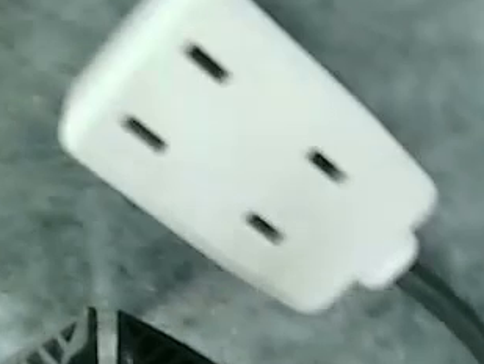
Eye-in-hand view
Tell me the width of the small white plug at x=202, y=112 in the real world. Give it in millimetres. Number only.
30

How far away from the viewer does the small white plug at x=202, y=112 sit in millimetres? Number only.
91

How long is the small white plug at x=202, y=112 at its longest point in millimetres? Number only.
55

